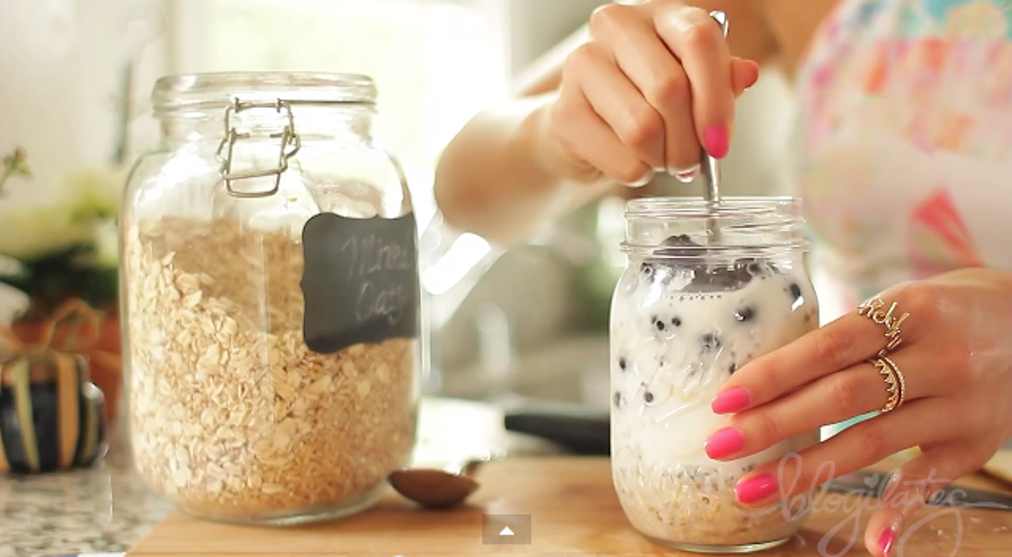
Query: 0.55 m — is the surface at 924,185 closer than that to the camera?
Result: Nope.
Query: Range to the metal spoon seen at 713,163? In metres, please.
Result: 0.616
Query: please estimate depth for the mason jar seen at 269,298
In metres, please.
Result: 0.612
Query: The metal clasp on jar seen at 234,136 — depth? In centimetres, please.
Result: 62.5
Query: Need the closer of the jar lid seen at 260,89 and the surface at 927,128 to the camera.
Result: jar lid seen at 260,89
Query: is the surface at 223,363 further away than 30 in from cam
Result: Nope.
